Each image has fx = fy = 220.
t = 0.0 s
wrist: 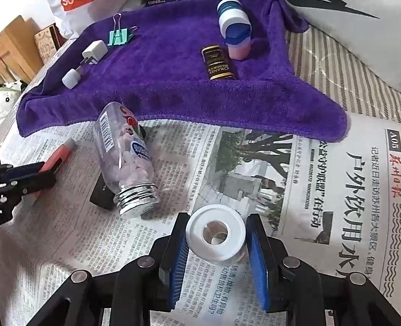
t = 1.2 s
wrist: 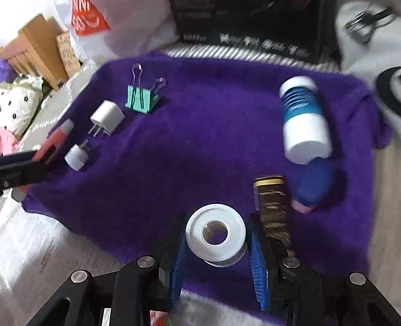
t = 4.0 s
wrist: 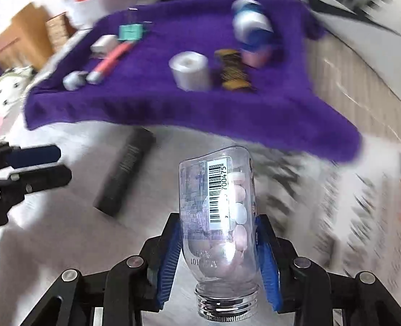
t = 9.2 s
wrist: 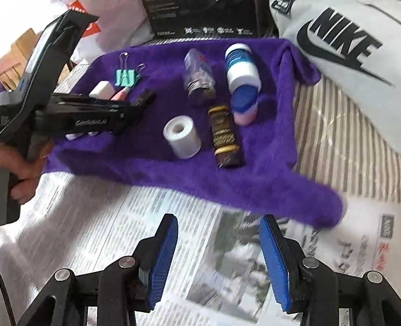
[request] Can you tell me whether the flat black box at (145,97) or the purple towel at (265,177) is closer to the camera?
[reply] purple towel
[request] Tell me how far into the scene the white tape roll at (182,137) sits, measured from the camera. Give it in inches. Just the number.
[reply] 7.7
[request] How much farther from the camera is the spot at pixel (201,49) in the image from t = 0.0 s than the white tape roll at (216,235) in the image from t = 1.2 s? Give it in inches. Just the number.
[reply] 4.6
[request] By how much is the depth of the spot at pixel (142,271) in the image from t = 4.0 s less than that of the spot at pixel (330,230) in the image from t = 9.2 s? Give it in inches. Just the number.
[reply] 2.9
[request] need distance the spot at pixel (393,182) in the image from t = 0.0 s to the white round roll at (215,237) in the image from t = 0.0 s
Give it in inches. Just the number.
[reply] 5.3
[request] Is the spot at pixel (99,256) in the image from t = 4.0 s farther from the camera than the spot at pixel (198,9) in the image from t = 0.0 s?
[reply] Nope.
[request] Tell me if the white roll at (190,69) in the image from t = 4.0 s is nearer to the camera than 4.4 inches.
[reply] Nope.
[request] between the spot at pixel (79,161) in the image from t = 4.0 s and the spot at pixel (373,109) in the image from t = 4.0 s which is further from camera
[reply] spot at pixel (79,161) in the image from t = 4.0 s
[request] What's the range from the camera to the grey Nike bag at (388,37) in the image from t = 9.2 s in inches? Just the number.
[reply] 4.6
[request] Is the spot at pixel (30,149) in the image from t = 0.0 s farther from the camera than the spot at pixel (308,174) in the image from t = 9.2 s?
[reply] Yep.
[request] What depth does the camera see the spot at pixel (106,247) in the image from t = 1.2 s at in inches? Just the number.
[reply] 6.8
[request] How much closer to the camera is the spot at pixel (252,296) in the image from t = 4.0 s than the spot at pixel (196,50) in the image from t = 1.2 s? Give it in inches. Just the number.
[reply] 8.6
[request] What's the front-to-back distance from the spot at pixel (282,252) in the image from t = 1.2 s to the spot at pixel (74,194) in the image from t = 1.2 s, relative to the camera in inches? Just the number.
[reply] 5.0
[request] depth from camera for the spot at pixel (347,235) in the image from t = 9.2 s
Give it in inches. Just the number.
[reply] 5.5
